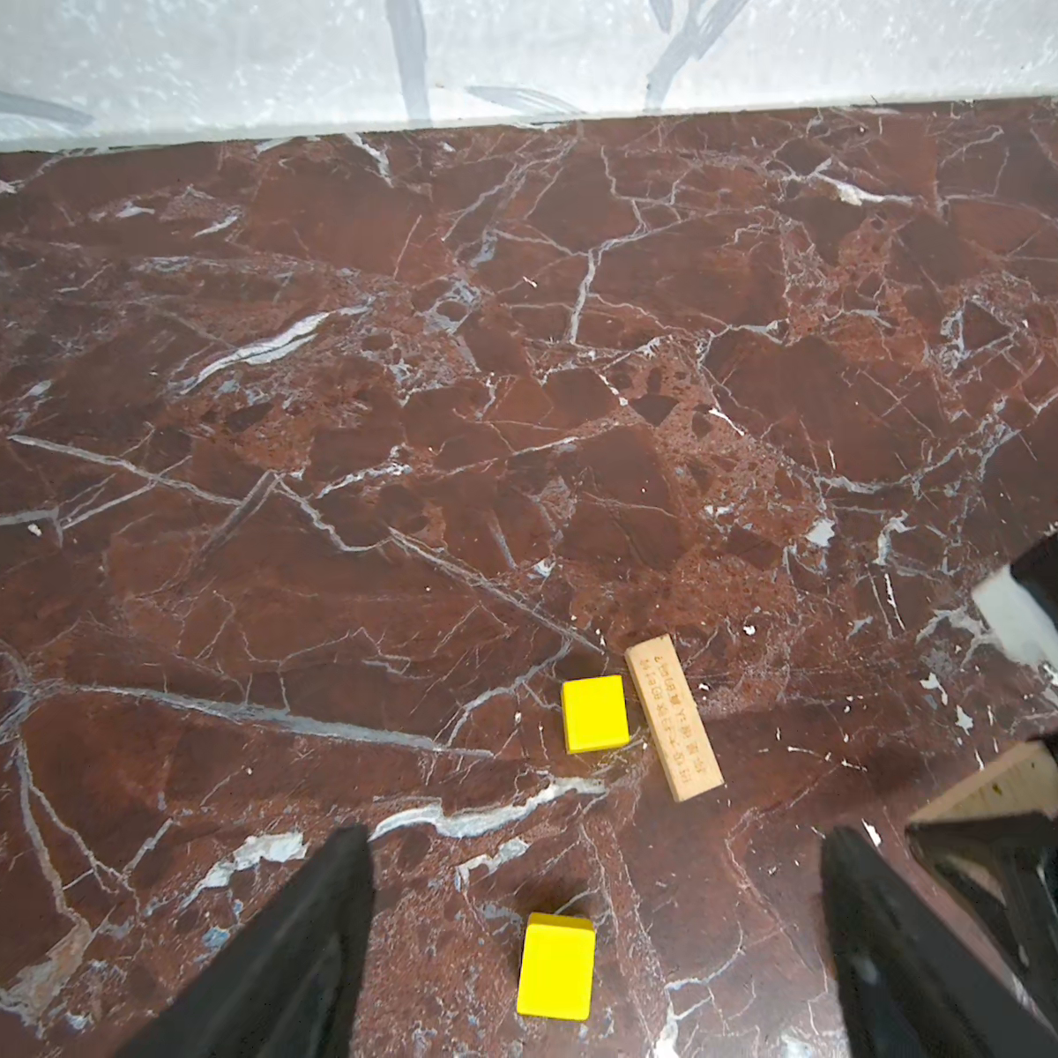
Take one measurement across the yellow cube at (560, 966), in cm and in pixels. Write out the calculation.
Real size ~ 3.0 cm
Edges: (522, 963), (593, 970)
Apparent size = sqrt((593 - 522)**2 + (970 - 963)**2) = 71 px
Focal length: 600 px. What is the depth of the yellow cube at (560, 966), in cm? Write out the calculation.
Depth = focal length * real size / apparent size = 600 * 3.0 / 71 = 25.4 cm
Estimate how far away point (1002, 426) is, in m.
0.417
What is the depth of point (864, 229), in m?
0.479
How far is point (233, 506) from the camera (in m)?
0.345
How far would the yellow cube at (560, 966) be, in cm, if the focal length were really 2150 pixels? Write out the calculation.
Depth = focal length * real size / apparent size = 2150 * 3.0 / 71 = 90.8 cm
